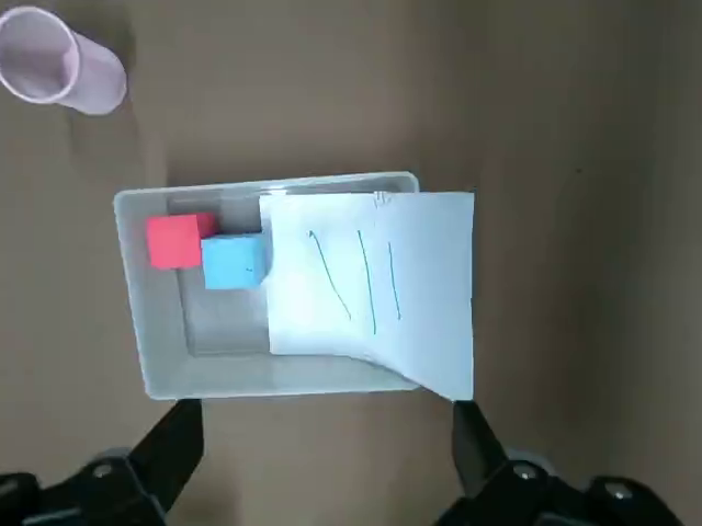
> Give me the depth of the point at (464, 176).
About 52.8 centimetres from the camera.
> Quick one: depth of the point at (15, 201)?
The depth is 54.7 centimetres.
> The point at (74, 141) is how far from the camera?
The point at (74, 141) sits about 53.1 centimetres away.
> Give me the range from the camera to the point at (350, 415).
The depth is 59.6 centimetres.
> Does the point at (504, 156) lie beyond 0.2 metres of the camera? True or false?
true
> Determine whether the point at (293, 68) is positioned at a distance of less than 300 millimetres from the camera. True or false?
false
